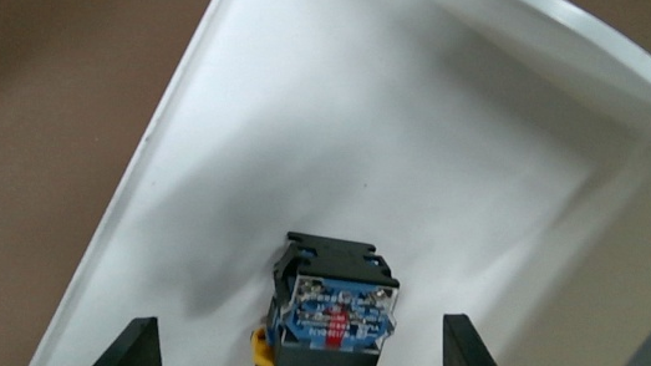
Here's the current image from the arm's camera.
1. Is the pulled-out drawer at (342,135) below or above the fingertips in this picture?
above
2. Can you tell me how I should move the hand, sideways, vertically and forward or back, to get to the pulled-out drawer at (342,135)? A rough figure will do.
14 mm to the right / 64 mm up / 5 mm forward
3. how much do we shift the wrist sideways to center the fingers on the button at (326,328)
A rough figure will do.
9 mm to the right
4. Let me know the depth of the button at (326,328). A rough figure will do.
154 mm
